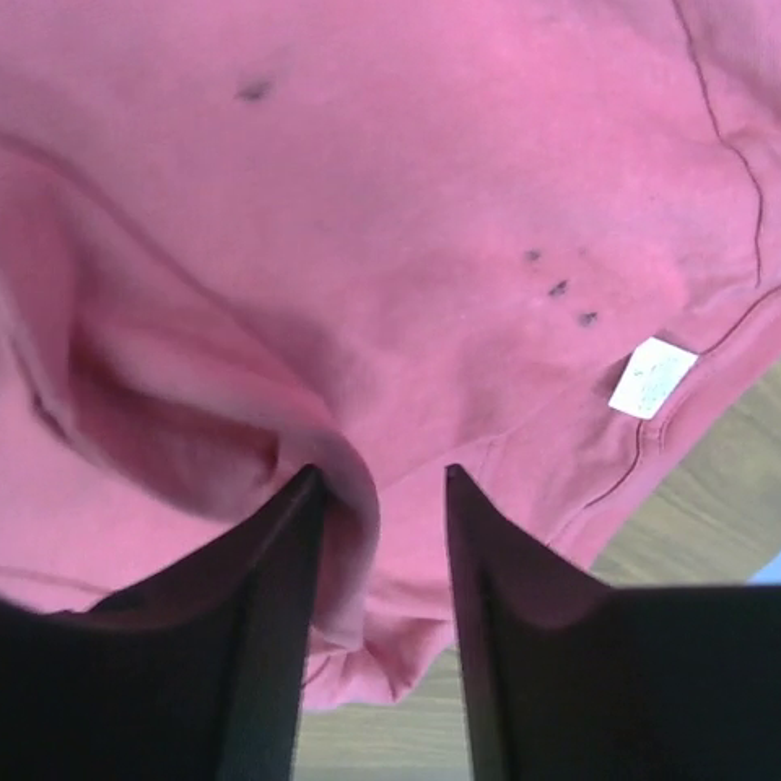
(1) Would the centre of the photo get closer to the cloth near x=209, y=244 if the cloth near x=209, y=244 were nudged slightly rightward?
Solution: yes
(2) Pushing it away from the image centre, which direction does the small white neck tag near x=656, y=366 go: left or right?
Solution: right
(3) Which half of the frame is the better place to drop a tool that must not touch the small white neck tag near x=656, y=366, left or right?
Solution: left
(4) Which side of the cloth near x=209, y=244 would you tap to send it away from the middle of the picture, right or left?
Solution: right
